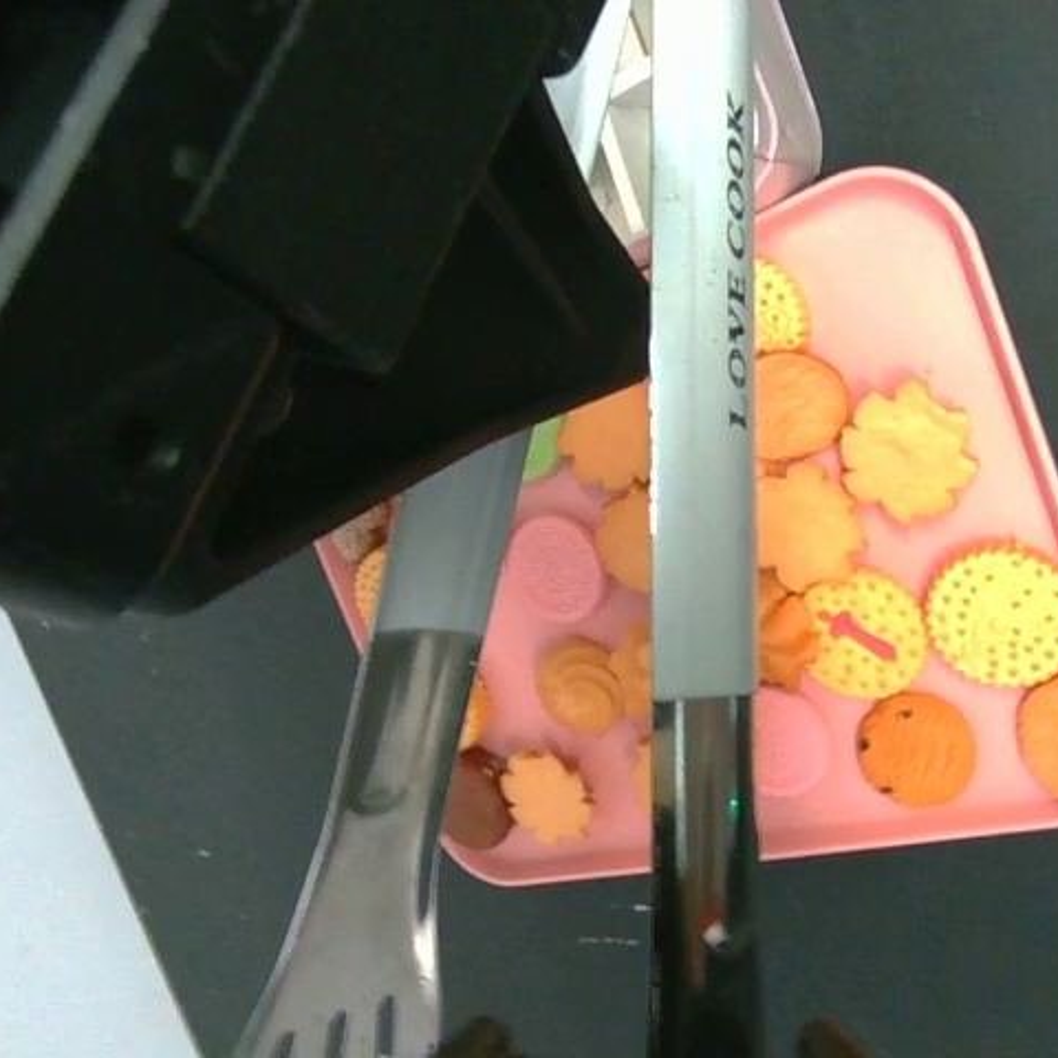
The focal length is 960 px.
The way the orange cookie near x=915, y=748 must go, vertically in the frame, to land at the pink tray near x=869, y=236 is up.
To bring the pink tray near x=869, y=236 to the horizontal middle of the image, push it to the left.
To be horizontally centred in the photo, the orange cookie near x=915, y=748 would need to move left.
